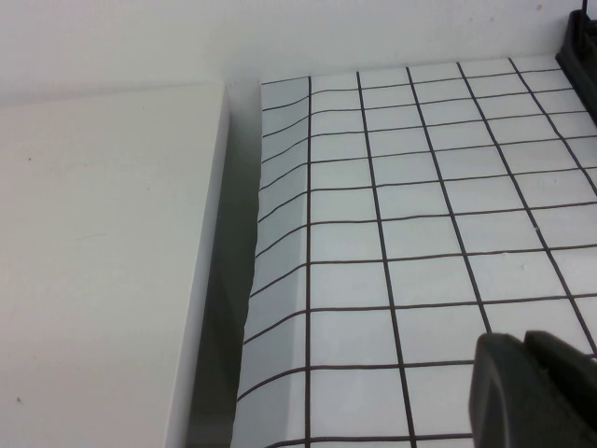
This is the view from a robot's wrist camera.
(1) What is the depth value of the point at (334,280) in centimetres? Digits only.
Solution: 33.0
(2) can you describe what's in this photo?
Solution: a white surface with a grid of thin black lines fills the middle and right, curving up along its left side. to the left is a plain, pale flat panel with a shadowed gap beside it. a dark gripper part pokes in at the bottom right, and there's something black at the top right edge.
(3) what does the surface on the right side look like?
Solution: it's white with a grid of thin black lines.
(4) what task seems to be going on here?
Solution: it's not clear, since the gripper is just over the gridded surface and no object is seen being handled.
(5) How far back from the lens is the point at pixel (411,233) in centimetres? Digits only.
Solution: 35.4
